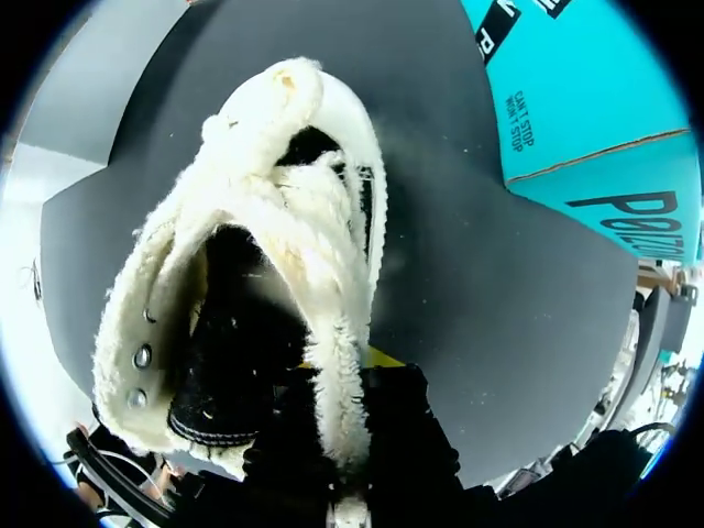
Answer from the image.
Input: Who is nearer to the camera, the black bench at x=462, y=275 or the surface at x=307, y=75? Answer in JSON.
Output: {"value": "surface at x=307, y=75"}
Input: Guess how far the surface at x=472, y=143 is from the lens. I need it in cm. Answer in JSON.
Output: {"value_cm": 13.7}
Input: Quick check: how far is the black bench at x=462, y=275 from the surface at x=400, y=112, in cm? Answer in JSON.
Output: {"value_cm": 11.9}
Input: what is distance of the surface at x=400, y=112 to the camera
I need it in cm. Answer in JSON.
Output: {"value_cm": 13.4}
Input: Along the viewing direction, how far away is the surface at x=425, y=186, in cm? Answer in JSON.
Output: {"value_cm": 13.9}
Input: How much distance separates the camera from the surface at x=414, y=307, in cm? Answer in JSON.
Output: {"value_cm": 14.4}
